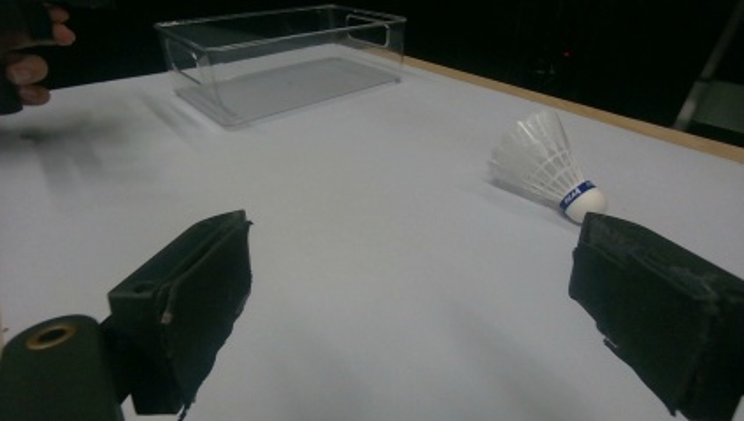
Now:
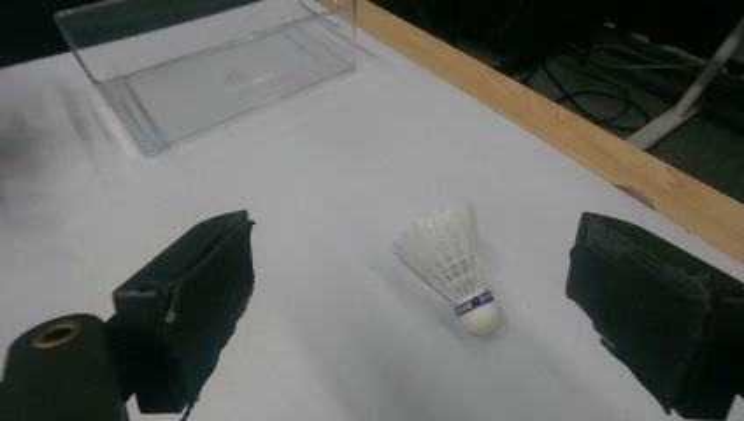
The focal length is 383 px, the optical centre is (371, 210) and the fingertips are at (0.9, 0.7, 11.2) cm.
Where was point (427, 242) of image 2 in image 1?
[519, 151]
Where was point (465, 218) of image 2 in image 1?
[548, 122]
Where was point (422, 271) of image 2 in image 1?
[518, 180]
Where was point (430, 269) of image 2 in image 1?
[526, 175]
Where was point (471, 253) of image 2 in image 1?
[562, 151]
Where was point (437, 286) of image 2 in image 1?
[537, 190]
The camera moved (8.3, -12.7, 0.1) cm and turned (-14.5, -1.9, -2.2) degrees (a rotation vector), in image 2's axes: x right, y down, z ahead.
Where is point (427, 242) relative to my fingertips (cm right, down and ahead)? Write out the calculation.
In image 1: (519, 151)
Lens distortion: small
Corrected for the turn = (519, 151) rotated by (14.5, 1.9, 2.2) degrees = (550, 50)
Shift in y = 50 - 242 = -192 px
Pixels from centre = 50 - 210 = -160 px
Depth = (focal length × move down - pixels from centre × move ahead) / shift = (383 × (-12.7) - (-160) × 0.1) / (-192) = (-4864.1 - (-16)) / (-192) = -4848.1 / (-192) = 25.3 cm
Right of the camera = (x - centre x) × depth / focal length = (427 - 371) × 25.3 / 383 = 3.7 cm
Down from the camera = (y - centre y) × depth / focal length = (242 - 210) × 25.3 / 383 = 2.1 cm
Offset = (right, down, depth) - fingertips = (3.7, 2.1, 25.3) - (0.9, 0.7, 11.2) = (2.8, 1.4, 14.1) cm
Would closing now pinch that exact spot? no
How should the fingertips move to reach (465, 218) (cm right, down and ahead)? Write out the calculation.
In image 1: (548, 122)
Lens distortion: small
Corrected for the turn = (548, 122) rotated by (14.5, 1.9, 2.2) degrees = (587, 17)
Shift in y = 17 - 218 = -201 px
Pixels from centre = 17 - 210 = -193 px
Depth = (focal length × move down - pixels from centre × move ahead) / shift = (383 × (-12.7) - (-193) × 0.1) / (-201) = (-4864.1 - (-19.3)) / (-201) = -4844.8 / (-201) = 24.1 cm
Right of the camera = (x - centre x) × depth / focal length = (465 - 371) × 24.1 / 383 = 5.9 cm
Down from the camera = (y - centre y) × depth / focal length = (218 - 210) × 24.1 / 383 = 0.5 cm
Offset = (right, down, depth) - fingertips = (5.9, 0.5, 24.1) - (0.9, 0.7, 11.2) = (5.0, -0.2, 12.9) cm
Would closing now pinch that exact spot? no
